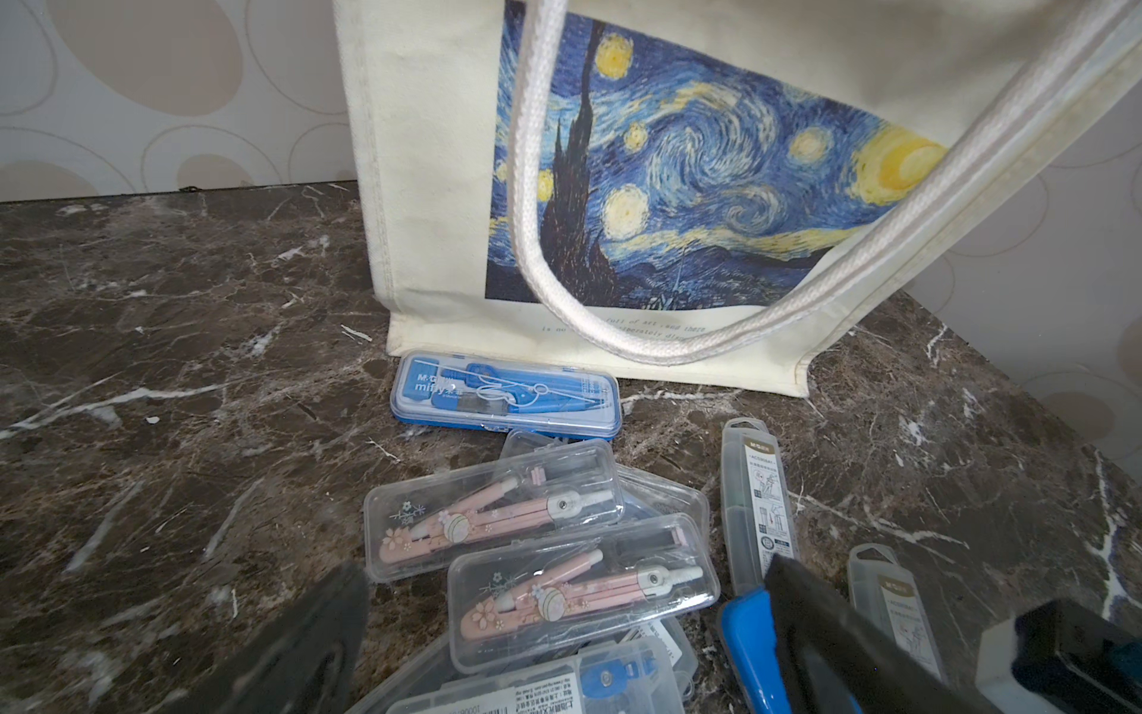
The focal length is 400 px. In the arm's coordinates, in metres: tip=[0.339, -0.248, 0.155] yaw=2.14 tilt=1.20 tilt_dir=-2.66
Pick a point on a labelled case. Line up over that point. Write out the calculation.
Labelled case: pixel (438, 516)
Spot straight below the gripper: (510, 652)
Error right in the image: about -0.043 m
Error up in the image: about 0.056 m
Image right, in the arm's axes = (cos(yaw), sin(yaw)) = (cos(2.14), sin(2.14)) = (-0.539, 0.842)
Image up, in the arm's axes = (-sin(yaw), cos(yaw)) = (-0.842, -0.539)
Move = error right * image right + error up * image up = -0.043 * (-0.539, 0.842) + 0.056 * (-0.842, -0.539) = (-0.024, -0.066) m
New position = tip + move = (0.339, -0.248) + (-0.024, -0.066) = (0.315, -0.314) m
Distance to move = sqrt((-0.024)^2 + (-0.066)^2) = 0.070 m
Lined up already (within 0.02 m)? 0.070 >= 0.02, so no
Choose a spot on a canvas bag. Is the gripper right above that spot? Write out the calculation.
Canvas bag: pixel (719, 174)
Spot straight below the gripper: (510, 652)
Error right in the image: about 0.084 m
Error up in the image: about 0.194 m
Image right, in the arm's axes = (cos(yaw), sin(yaw)) = (cos(2.14), sin(2.14)) = (-0.539, 0.842)
Image up, in the arm's axes = (-sin(yaw), cos(yaw)) = (-0.842, -0.539)
Move = error right * image right + error up * image up = 0.084 * (-0.539, 0.842) + 0.194 * (-0.842, -0.539) = (-0.209, -0.034) m
New position = tip + move = (0.339, -0.248) + (-0.209, -0.034) = (0.130, -0.282) m
Distance to move = sqrt((-0.209)^2 + (-0.034)^2) = 0.212 m
Lined up (within 0.02 m)? 0.212 >= 0.02, so no
